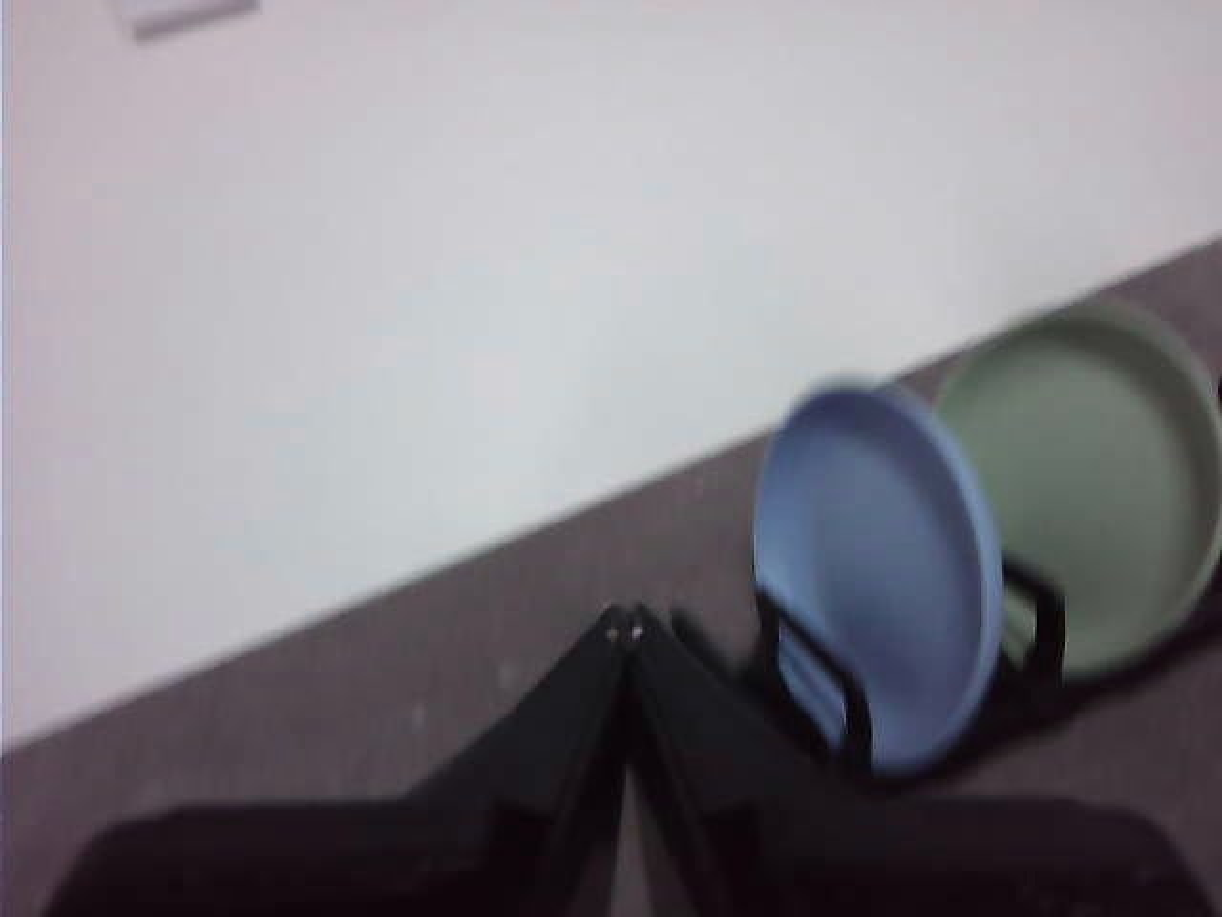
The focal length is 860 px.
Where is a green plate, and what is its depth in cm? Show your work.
Location: (1083, 415)
Edge pixels: (1038, 320), (1183, 619)
Size in pixels = sqrt((1183 - 1038)^2 + (619 - 320)^2) = 332 px
True size: about 17.3 cm
Distance from the camera = focal length * true size / size in pixels = 860 * 17.3 / 332 = 44.8 cm
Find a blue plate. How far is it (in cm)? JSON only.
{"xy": [875, 535], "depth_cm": 45.7}
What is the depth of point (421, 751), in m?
0.571
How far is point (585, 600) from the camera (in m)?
0.672
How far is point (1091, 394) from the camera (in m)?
0.468
